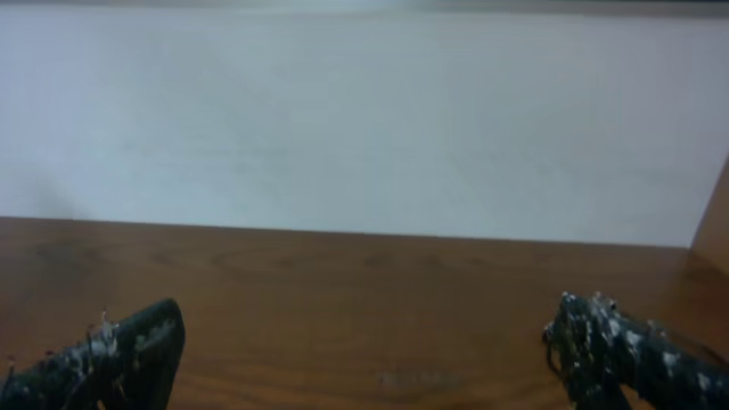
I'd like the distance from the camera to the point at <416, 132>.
0.591 m.
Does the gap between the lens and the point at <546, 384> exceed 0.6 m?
No.
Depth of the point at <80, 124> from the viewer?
0.614 m.
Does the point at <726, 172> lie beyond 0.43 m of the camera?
Yes.
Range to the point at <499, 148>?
0.595 m.
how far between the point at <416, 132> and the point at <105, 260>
0.525 m.
